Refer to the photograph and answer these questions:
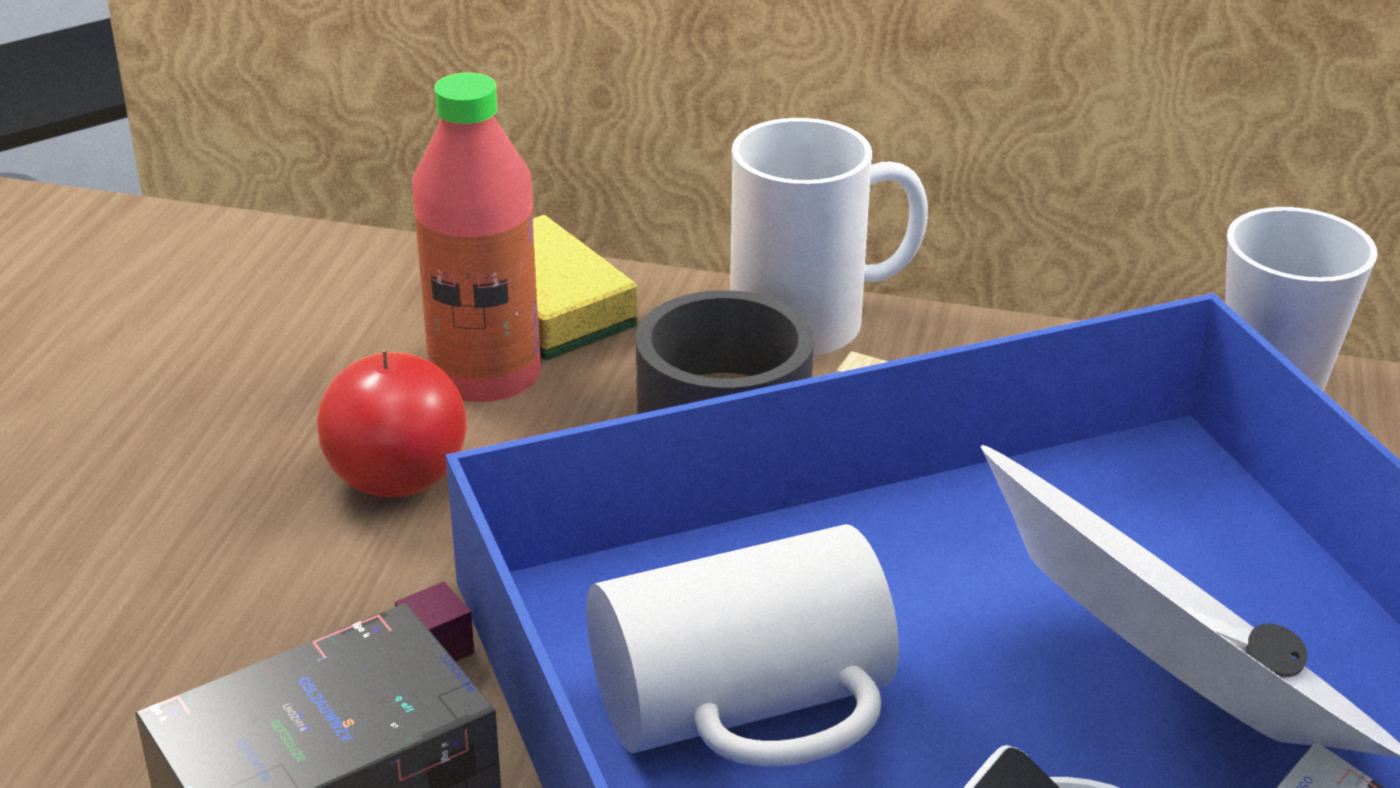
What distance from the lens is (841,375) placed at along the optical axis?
93.3 centimetres

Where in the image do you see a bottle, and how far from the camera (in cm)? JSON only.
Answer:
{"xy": [477, 247], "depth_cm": 99.0}

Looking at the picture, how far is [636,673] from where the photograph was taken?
784 millimetres

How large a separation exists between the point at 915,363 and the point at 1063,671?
16.6cm

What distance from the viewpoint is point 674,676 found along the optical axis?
788mm

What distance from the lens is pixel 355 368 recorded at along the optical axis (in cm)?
95.4

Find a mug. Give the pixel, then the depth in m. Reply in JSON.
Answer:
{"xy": [746, 645], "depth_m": 0.797}

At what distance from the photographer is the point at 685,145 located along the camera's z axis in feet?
4.669

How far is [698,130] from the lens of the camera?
141.4 centimetres

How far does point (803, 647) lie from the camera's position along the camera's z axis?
80.5 cm

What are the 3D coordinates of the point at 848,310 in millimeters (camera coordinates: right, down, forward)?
(82, -46, 1079)

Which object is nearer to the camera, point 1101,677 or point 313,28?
point 1101,677

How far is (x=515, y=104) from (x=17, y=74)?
63.0cm

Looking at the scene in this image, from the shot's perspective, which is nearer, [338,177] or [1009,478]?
[1009,478]

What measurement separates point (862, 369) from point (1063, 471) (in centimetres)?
12.9

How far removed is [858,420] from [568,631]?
177 mm

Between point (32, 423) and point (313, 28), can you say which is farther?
point (313, 28)

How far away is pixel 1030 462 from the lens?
997 mm

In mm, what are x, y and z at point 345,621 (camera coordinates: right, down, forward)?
(-162, 104, 899)
